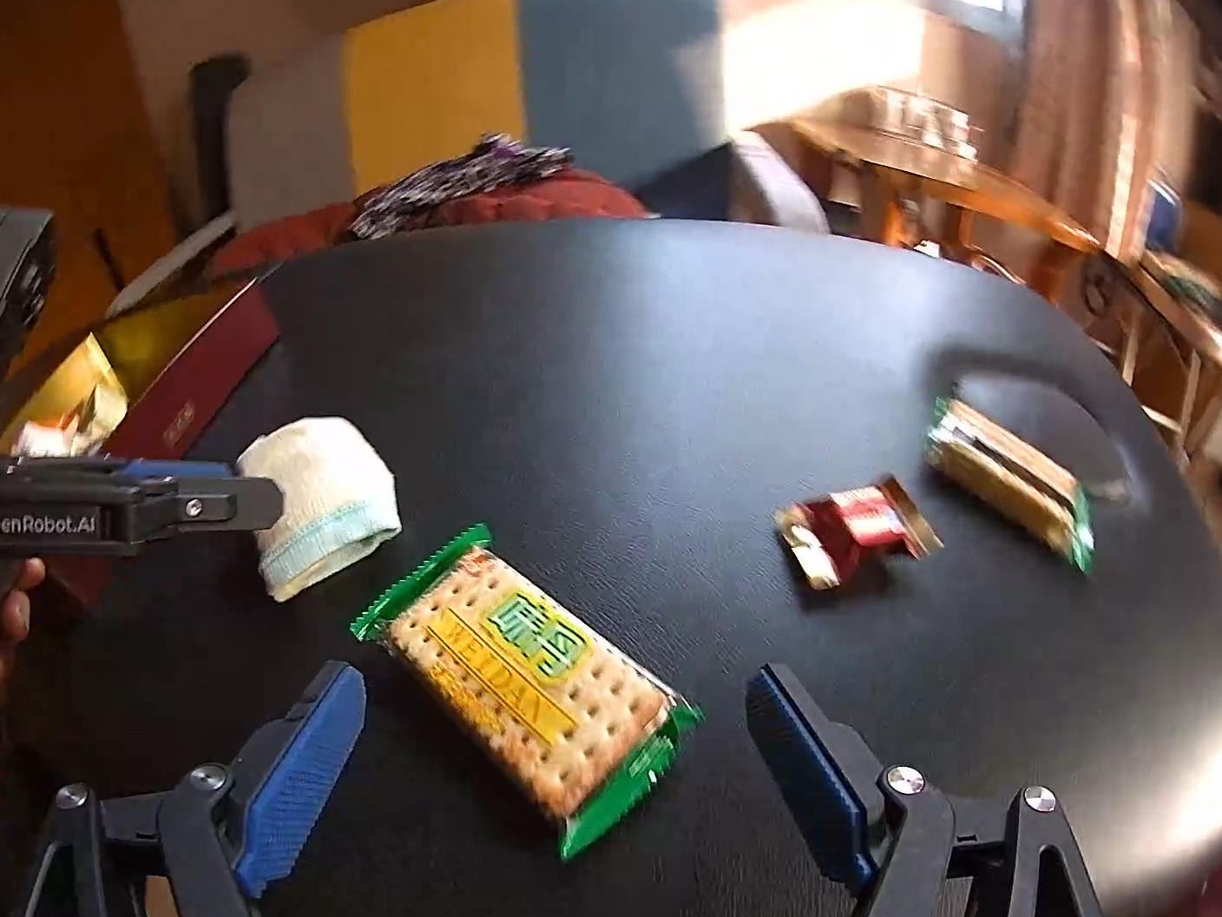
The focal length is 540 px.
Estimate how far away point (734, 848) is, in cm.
13.2
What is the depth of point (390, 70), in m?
0.747
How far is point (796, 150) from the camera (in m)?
0.930
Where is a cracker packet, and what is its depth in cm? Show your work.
Position in the image: (524, 690)
Edge pixels: (475, 738), (598, 635)
Span in the image = sqrt((598 - 475)^2 + (738 - 635)^2) = 160 px
Physical span: about 4.6 cm
Distance = focal length * physical span / span in the image = 540 * 4.6 / 160 = 15.5 cm
